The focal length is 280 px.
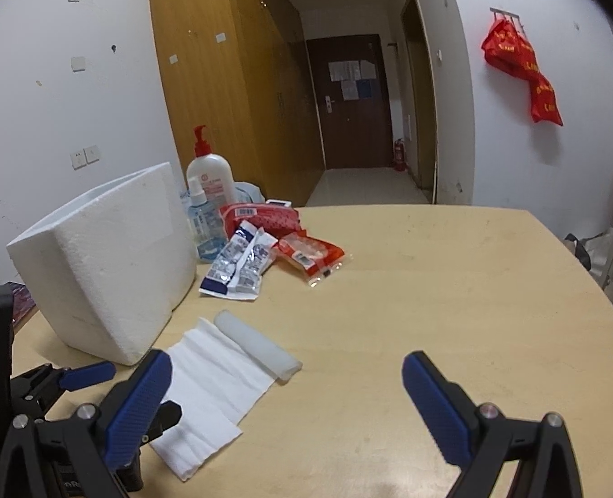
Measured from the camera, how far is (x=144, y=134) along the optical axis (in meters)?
1.367

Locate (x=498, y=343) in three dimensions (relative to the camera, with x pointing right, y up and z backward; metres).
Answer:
(0.177, -0.080, -0.197)

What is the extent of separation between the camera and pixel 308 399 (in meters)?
0.185

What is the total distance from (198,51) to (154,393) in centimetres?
190.2

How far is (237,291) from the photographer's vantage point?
316mm

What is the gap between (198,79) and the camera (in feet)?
4.667

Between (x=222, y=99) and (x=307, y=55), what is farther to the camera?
(x=307, y=55)

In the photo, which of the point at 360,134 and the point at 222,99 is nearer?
the point at 222,99

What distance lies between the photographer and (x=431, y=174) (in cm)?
270.2

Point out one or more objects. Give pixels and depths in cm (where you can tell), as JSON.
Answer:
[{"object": "pump bottle", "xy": [208, 181]}, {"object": "cloth", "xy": [218, 385], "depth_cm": 20.1}, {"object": "spray bottle", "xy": [202, 222], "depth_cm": 37.4}, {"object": "foam box", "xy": [104, 259], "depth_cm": 19.7}]

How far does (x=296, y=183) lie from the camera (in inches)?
97.14

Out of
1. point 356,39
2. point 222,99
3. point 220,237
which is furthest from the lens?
point 356,39

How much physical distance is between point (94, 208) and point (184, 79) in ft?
5.722

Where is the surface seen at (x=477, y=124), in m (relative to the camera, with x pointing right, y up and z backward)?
(0.929, 0.690, -1.178)

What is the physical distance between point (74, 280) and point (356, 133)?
408.1cm

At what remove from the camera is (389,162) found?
3.862 metres

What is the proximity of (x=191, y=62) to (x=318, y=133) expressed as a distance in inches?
98.61

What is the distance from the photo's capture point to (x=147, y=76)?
130.0 centimetres
